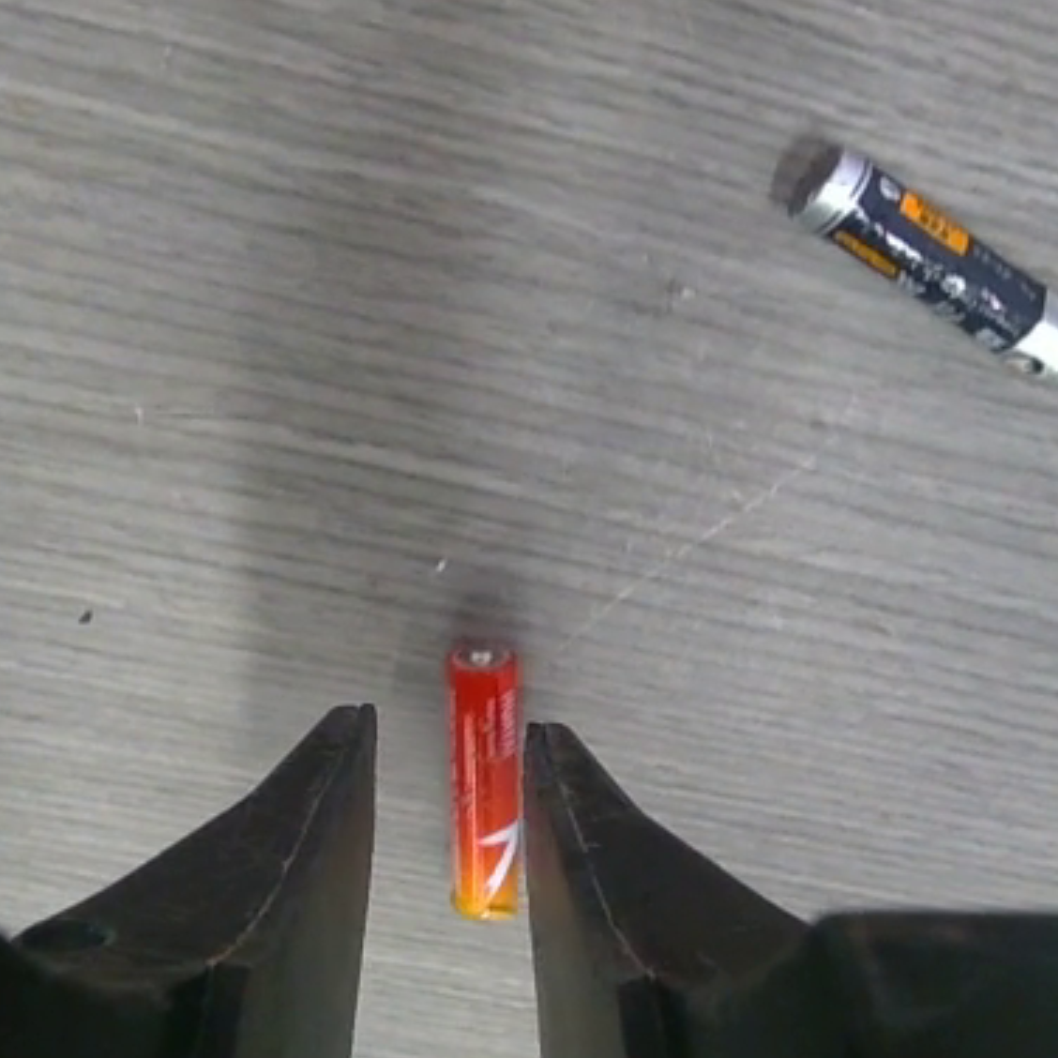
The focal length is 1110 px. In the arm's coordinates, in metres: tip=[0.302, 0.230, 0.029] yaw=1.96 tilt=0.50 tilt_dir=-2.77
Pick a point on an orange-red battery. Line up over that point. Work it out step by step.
Orange-red battery: at (482, 673)
Where the gripper would land: (445, 705)
Offset right in the picture ≈ 0.005 m
Offset up in the picture ≈ 0.006 m
Picture right, in the arm's axes = (cos(yaw), sin(yaw)) = (cos(1.96), sin(1.96)) = (-0.379, 0.925)
Picture up, in the arm's axes = (-sin(yaw), cos(yaw)) = (-0.925, -0.379)
Move = offset right × picture right + offset up × picture up = 0.005 × (-0.379, 0.925) + 0.006 × (-0.925, -0.379) = (-0.007, 0.002) m
Target = tip + move = (0.302, 0.230) + (-0.007, 0.002) = (0.295, 0.232) m
Distance to move = √((-0.007)² + 0.002²) = 0.007 m
Lined up already (within 0.02 m)? 0.007 < 0.02, so yes
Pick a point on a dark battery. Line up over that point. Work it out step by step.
Dark battery: at (845, 198)
Where the gripper would land: (445, 705)
Offset right in the picture ≈ 0.046 m
Offset up in the picture ≈ 0.070 m
Picture right, in the arm's axes = (cos(yaw), sin(yaw)) = (cos(1.96), sin(1.96)) = (-0.379, 0.925)
Picture up, in the arm's axes = (-sin(yaw), cos(yaw)) = (-0.925, -0.379)
Move = offset right × picture right + offset up × picture up = 0.046 × (-0.379, 0.925) + 0.070 × (-0.925, -0.379) = (-0.082, 0.016) m
Target = tip + move = (0.302, 0.230) + (-0.082, 0.016) = (0.220, 0.246) m
Distance to move = √((-0.082)² + 0.016²) = 0.084 m
Lined up already (within 0.02 m)? 0.084 ≥ 0.02, so no
